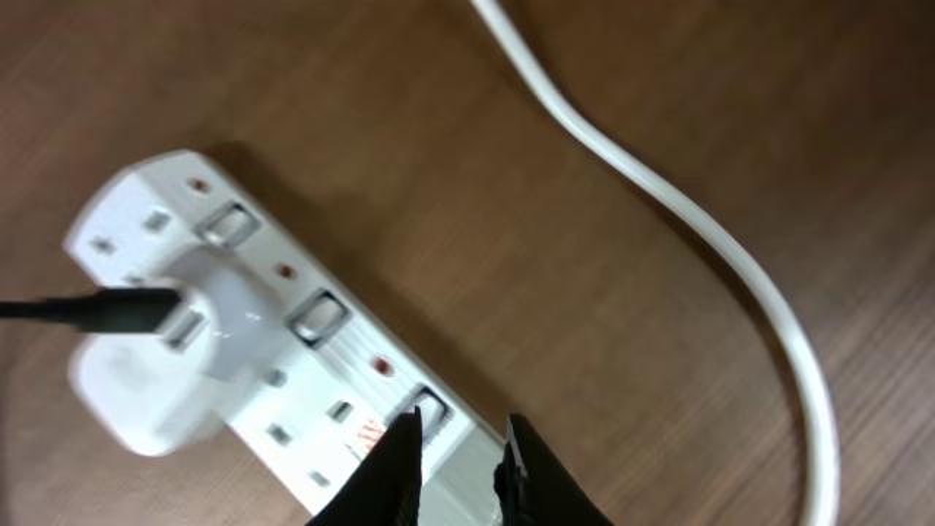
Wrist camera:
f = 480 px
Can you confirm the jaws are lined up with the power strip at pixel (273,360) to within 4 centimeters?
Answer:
No.
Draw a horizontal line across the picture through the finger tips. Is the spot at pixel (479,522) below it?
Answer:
Yes.
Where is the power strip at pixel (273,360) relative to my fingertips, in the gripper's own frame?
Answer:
Left by 7.1 centimeters / down by 3.5 centimeters / forward by 7.3 centimeters.
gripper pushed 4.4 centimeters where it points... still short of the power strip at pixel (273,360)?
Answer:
Yes.
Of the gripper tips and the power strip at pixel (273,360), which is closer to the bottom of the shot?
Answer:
The gripper tips.
